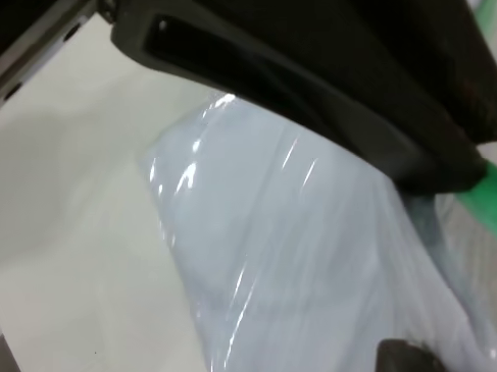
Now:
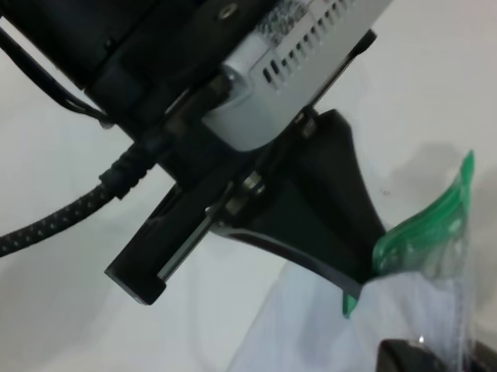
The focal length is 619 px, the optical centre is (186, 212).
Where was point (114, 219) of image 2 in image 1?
[91, 84]
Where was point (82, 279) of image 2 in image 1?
[58, 150]
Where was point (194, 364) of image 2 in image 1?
[182, 232]
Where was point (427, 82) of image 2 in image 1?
out of view
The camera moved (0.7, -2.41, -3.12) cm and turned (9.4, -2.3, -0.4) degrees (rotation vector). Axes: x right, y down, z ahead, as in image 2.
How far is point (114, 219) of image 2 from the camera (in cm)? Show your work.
In image 1: (91, 84)
Lens distortion: small
Without the rotation = (91, 84) rotated by (-9.4, 2.3, 0.4) degrees = (119, 187)
Shift in y = 187 - 219 = -32 px
Pixels from centre = 187 - 212 = -25 px
Depth = (focal length * move down - pixels from centre * move ahead) / shift = (619 * (-2.41) - (-25) * (-3.12)) / (-32) = (-1491.79 - 78) / (-32) = -1569.79 / (-32) = 49.1 cm
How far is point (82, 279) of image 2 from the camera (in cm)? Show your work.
In image 1: (58, 150)
Lens distortion: small
Without the rotation = (58, 150) rotated by (-9.4, 2.3, 0.4) degrees = (84, 251)
Shift in y = 251 - 279 = -28 px
Pixels from centre = 251 - 212 = 39 px
Depth = (focal length * move down - pixels from centre * move ahead) / shift = (619 * (-2.41) - 39 * (-3.12)) / (-28) = (-1491.79 - (-121.68)) / (-28) = -1370.11 / (-28) = 48.9 cm
